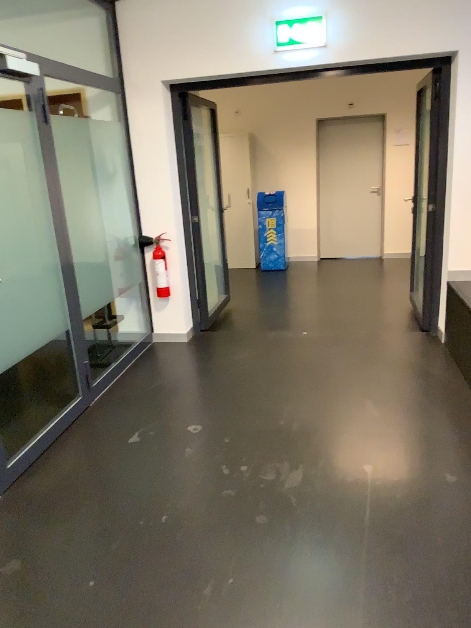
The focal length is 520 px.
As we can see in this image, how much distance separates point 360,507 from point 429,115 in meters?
2.93

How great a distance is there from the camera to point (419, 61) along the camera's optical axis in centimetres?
362

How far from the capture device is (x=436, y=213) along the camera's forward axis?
400 centimetres

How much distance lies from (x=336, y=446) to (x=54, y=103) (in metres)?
3.07

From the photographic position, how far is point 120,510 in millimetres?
2297

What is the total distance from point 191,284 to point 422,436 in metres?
2.34

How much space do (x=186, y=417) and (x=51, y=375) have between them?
4.27 feet

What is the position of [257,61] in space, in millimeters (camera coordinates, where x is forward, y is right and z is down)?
(3676, 163, -1734)

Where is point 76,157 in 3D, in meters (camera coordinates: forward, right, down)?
(3.90, -1.19, -1.12)

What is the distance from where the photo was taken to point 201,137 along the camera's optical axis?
15.8 feet

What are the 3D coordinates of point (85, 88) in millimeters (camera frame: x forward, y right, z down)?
(4008, -1143, -1683)

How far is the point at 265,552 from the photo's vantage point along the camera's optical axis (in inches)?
78.6

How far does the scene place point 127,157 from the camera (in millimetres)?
4070

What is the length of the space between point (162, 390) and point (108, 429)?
0.57 m

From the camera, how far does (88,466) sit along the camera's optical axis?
105 inches

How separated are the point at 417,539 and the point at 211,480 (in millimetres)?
944

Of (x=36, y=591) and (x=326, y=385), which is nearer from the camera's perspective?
(x=36, y=591)

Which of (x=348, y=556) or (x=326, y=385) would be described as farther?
(x=326, y=385)

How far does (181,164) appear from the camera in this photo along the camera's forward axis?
4.16m

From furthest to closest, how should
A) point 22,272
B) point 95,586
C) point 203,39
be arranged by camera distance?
1. point 203,39
2. point 22,272
3. point 95,586

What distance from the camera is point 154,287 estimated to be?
4352 mm

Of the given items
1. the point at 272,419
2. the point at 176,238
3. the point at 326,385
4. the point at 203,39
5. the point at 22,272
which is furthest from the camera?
the point at 176,238

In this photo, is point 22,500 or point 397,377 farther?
point 397,377
